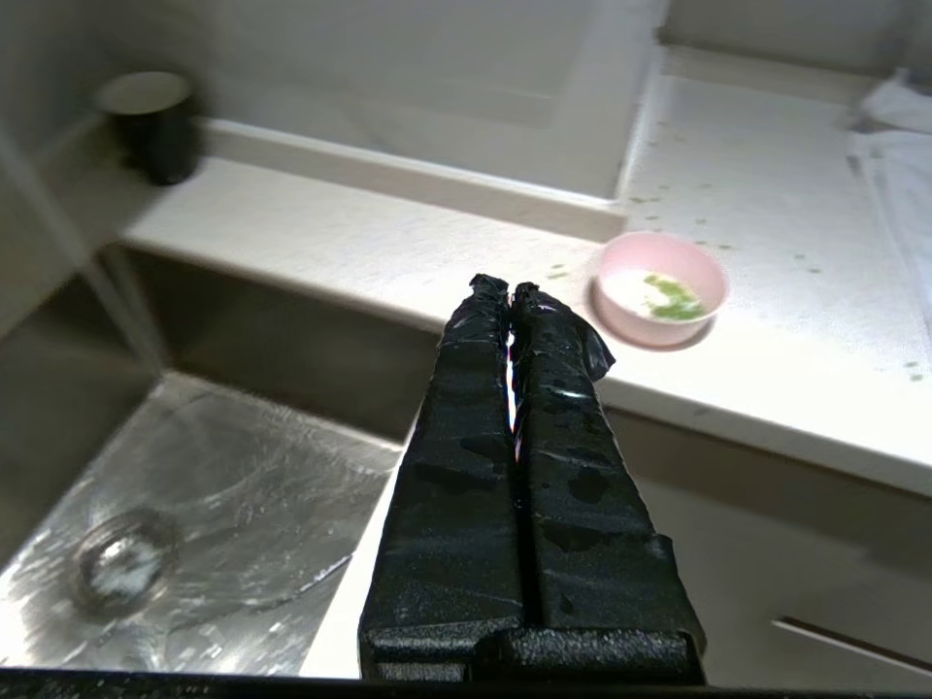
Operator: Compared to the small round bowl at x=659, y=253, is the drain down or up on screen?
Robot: Down.
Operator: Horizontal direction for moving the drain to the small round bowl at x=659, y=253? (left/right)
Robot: Right.
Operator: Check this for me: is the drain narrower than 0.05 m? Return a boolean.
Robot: False
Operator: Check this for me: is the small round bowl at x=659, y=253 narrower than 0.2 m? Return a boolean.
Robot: True
